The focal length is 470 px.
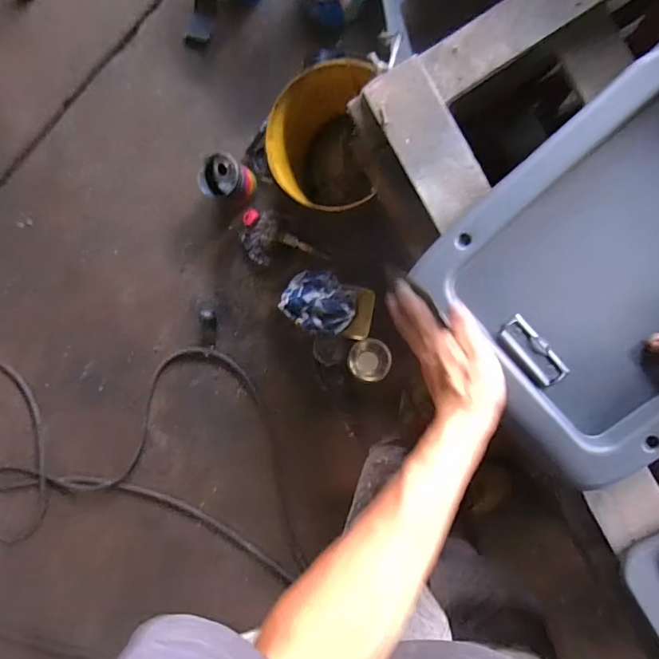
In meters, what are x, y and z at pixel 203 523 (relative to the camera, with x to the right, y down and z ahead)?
(-0.354, 0.548, 1.315)

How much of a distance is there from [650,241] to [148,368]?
117.8 cm

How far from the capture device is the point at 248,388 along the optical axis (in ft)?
4.095

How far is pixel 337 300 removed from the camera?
93.1 cm

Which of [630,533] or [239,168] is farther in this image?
[239,168]

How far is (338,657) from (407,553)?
0.261 feet

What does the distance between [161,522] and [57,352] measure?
56.9 centimetres

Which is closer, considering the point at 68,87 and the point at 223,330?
the point at 223,330

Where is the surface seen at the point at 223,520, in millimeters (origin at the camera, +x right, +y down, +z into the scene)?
(-295, 533, 1299)

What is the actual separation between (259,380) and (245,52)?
83.4 centimetres

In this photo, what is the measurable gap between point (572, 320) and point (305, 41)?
98.5 cm

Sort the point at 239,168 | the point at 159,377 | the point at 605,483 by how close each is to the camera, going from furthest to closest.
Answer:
the point at 159,377, the point at 239,168, the point at 605,483

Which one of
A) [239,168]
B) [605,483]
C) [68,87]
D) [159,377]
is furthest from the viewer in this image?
[68,87]

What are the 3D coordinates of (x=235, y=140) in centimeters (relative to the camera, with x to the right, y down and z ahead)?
(-24.4, -49.4, 121.4)

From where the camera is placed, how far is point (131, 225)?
1.263 metres

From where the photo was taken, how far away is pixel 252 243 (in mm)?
1202

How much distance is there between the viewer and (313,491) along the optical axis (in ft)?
3.911

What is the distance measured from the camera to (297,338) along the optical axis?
119.5 centimetres

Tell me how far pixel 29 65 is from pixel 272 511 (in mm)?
1470

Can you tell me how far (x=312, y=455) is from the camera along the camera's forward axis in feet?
3.932

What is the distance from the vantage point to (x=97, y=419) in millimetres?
1316

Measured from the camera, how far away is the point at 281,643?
295 mm

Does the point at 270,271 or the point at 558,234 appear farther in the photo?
the point at 270,271
